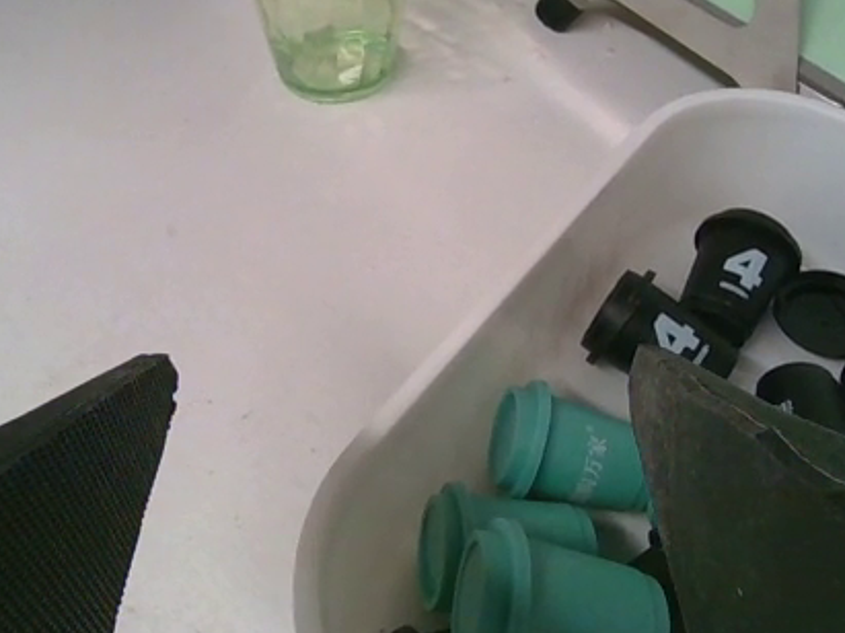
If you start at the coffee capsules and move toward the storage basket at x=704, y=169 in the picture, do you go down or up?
Up
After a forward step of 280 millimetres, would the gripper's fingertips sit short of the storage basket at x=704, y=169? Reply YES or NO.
NO
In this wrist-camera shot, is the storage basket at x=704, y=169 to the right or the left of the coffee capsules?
Right
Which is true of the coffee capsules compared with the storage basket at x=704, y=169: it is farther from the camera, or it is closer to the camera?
Closer
